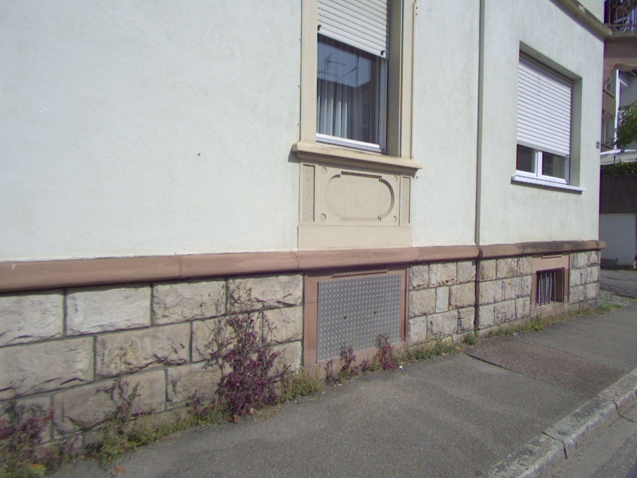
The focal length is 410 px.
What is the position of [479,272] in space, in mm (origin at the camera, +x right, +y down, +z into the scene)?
(1900, 373, 4770)

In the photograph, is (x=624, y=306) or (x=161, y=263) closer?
(x=161, y=263)

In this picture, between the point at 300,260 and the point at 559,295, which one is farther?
the point at 559,295

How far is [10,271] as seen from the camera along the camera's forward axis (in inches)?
86.8

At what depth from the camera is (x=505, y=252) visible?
4951 mm

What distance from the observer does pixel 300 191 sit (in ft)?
11.0

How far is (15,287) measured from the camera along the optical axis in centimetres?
221

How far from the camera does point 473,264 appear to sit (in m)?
4.70

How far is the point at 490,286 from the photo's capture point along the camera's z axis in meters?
4.83

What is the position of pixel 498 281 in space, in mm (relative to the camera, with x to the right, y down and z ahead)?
(2213, 504, 4970)

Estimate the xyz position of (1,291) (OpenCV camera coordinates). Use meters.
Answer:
(-1.63, 0.26, 2.22)

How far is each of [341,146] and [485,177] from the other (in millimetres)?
2047

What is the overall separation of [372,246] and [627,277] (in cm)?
1164

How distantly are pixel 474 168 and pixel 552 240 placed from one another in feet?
6.44

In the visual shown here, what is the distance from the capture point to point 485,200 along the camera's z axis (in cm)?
486

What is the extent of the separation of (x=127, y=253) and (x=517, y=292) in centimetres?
464

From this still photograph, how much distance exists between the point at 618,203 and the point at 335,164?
48.3 feet

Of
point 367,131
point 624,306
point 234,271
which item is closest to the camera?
point 234,271

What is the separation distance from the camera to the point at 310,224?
3396mm

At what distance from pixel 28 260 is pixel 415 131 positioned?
133 inches

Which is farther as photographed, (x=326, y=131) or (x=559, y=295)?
(x=559, y=295)

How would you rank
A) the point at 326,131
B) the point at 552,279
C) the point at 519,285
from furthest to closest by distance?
the point at 552,279
the point at 519,285
the point at 326,131

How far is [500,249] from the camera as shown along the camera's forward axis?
15.9 feet
